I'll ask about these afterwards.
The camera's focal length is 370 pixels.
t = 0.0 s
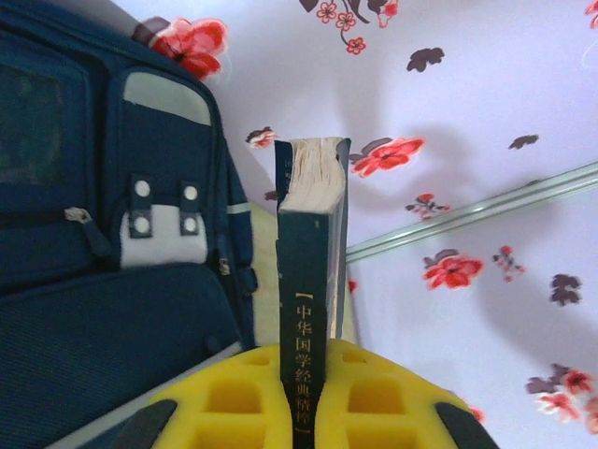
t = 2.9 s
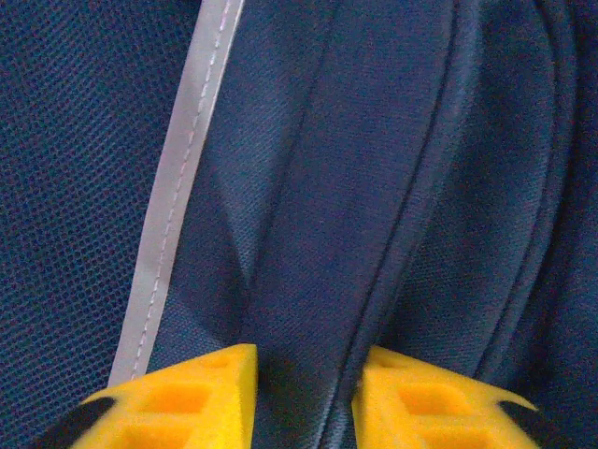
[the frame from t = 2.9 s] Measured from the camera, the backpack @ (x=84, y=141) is 10 cm away.
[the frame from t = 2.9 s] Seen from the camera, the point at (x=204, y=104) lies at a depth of 10 cm.
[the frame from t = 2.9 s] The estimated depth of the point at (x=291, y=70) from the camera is 9 cm.
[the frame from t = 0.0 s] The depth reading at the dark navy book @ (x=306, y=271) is 7 cm.
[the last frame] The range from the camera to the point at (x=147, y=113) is 10 cm.
